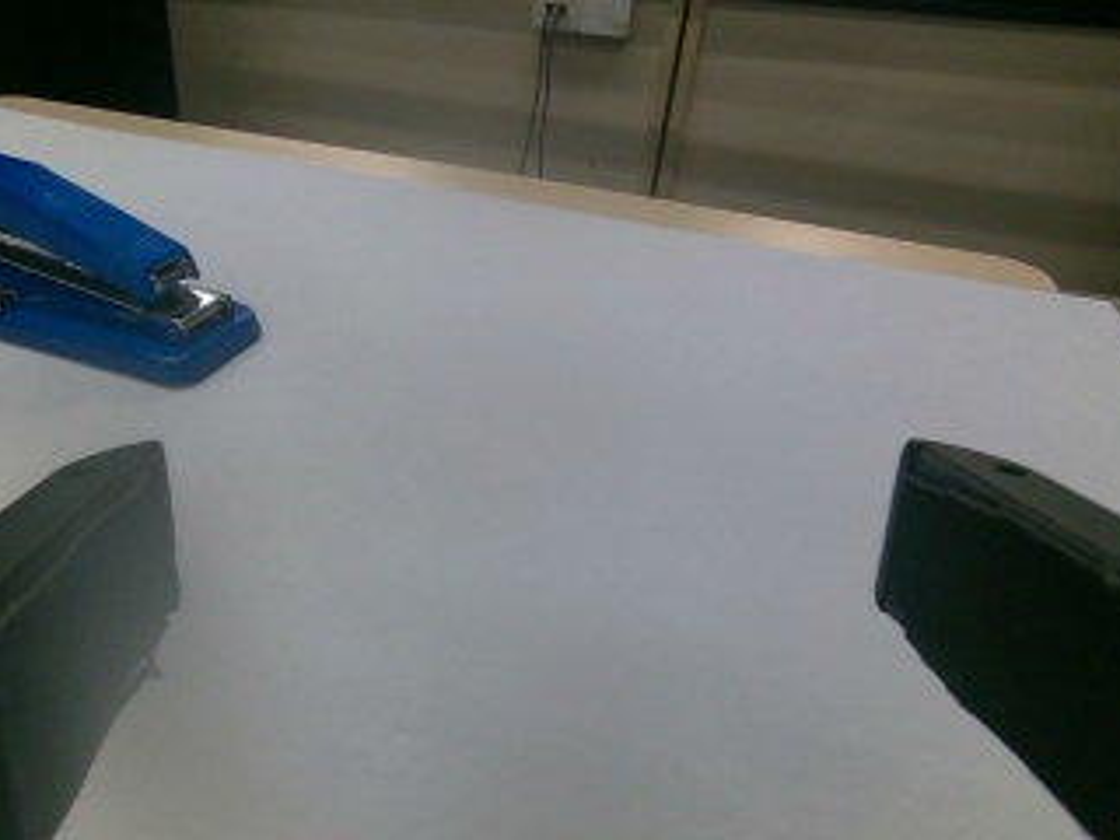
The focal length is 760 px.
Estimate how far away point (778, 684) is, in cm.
17.4
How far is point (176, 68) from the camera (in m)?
1.59
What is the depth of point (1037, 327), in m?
0.32
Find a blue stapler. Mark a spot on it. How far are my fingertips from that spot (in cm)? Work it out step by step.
Where the fingertips would meet: pixel (517, 463), depth ≈ 11.2 cm
Blue stapler: pixel (68, 278), depth ≈ 28.0 cm
Forward = object depth − fingertip depth = 28.0 − 11.2 = 16.8 cm
Right of the fingertips ≈ -15.2 cm
Down from the fingertips ≈ -5.8 cm
Straight-line distance = √(forward² + right² + down²) = √(16.8² + (-15.2)² + (-5.8)²) = 23.4 cm
